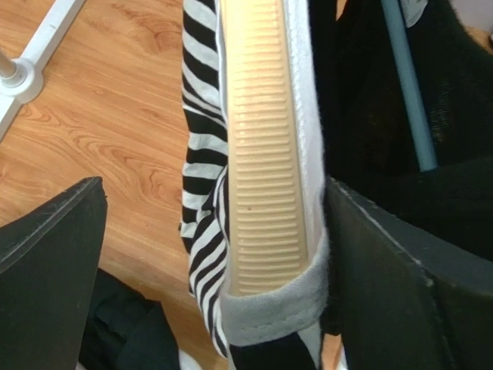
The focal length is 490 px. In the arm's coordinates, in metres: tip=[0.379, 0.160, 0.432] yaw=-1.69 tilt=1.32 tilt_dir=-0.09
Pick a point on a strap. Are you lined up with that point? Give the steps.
Strap: at (278, 302)
Where the gripper would land, going straight down: (261, 307)
Gap right in the picture ≈ 0.019 m
Gap up in the picture ≈ -0.035 m
Picture right, in the arm's axes = (cos(yaw), sin(yaw)) = (cos(-1.69), sin(-1.69)) = (-0.119, -0.993)
Picture up, in the arm's axes = (-sin(yaw), cos(yaw)) = (0.993, -0.119)
Move = gap right × picture right + gap up × picture up = 0.019 × (-0.119, -0.993) + (-0.035) × (0.993, -0.119) = (-0.037, -0.015) m
Target = tip + move = (0.379, 0.160) + (-0.037, -0.015) = (0.342, 0.145) m
Distance to move = √((-0.037)² + (-0.015)²) = 0.040 m
Lined up (within 0.02 m)? 0.040 ≥ 0.02, so no
